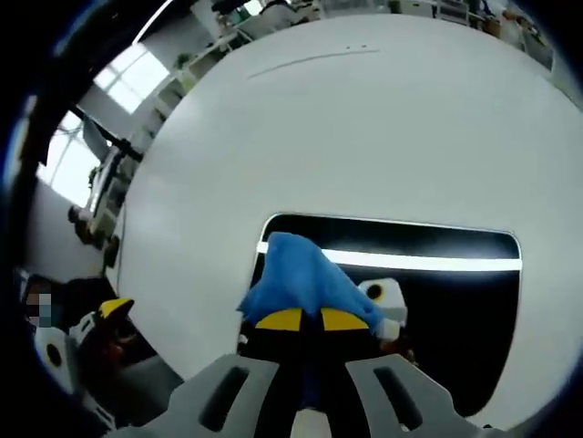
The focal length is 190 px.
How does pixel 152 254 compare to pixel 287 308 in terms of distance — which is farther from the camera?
pixel 152 254

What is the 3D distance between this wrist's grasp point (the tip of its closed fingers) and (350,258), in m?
0.039

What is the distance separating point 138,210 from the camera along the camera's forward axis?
0.337 m

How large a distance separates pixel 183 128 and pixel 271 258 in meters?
0.480

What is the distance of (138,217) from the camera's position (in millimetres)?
326

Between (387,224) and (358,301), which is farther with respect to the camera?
(387,224)

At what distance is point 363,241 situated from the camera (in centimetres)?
13.7

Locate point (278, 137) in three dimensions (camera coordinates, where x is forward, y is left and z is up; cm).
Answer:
(22.0, 3.0, 10.6)

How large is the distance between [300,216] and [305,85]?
233mm

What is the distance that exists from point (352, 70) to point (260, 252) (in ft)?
0.989

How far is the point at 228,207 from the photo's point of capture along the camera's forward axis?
207mm

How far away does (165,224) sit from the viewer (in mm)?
255

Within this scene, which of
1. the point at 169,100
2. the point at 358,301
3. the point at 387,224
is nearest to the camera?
the point at 358,301

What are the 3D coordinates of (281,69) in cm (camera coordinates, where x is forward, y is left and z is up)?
(31.4, 4.6, 32.8)

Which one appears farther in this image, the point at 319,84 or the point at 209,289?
the point at 319,84

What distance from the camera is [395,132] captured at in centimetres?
16.4

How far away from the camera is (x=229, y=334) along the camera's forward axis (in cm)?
15.3

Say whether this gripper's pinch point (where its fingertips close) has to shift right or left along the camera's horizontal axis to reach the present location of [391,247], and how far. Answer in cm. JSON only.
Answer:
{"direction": "right", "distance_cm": 5.2}

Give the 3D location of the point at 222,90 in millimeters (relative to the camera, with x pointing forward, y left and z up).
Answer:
(390, 211, 352)

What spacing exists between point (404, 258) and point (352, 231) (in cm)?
4.4

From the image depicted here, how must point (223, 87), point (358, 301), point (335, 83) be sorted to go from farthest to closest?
point (223, 87), point (335, 83), point (358, 301)

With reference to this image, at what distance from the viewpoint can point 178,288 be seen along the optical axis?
198 mm

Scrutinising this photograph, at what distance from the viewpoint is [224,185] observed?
0.734ft

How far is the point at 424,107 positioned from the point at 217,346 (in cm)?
34.7

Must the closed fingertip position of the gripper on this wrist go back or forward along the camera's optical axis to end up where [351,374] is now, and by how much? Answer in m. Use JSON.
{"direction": "back", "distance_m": 0.076}

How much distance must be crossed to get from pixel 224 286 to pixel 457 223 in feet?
0.712

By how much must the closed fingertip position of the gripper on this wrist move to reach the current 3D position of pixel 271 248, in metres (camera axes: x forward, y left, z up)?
(0.002, 0.032, 0.038)
